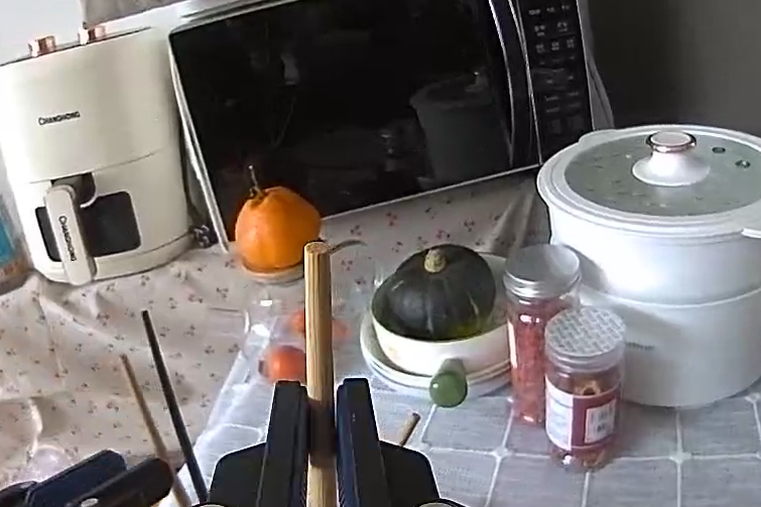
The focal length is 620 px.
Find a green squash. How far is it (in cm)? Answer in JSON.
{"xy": [440, 292], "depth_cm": 52.7}
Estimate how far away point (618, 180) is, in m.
0.46
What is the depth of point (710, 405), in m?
0.43
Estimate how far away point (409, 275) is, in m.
0.55
